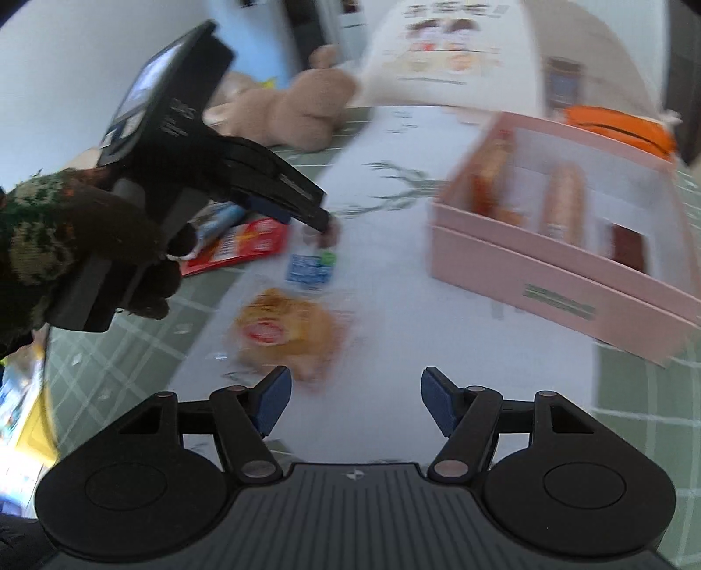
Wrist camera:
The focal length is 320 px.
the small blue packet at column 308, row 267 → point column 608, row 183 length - 32.7cm
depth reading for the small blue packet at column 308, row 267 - 27.8cm
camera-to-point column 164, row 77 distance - 12.0cm
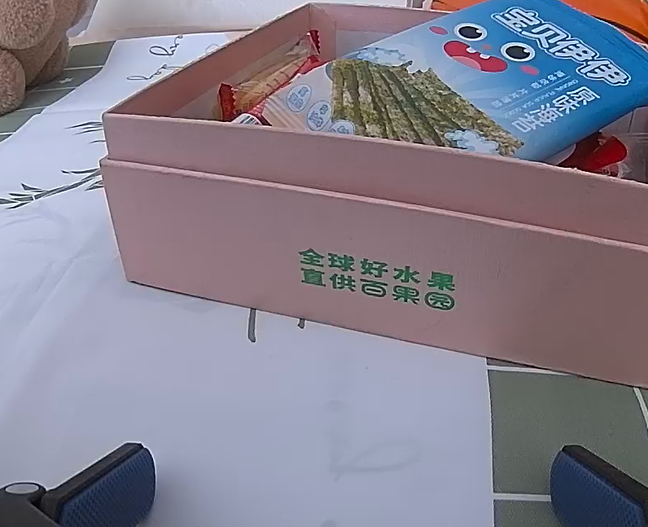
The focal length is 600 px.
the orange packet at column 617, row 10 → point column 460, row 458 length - 29.8cm
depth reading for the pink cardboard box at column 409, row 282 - 18.2cm
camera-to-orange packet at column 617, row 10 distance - 31.7cm
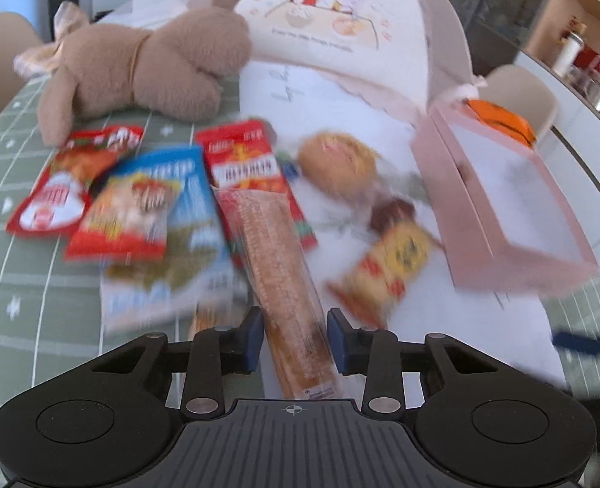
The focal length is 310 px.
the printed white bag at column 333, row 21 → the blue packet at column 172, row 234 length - 38.4cm
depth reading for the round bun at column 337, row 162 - 25.0cm
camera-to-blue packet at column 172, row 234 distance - 19.1cm
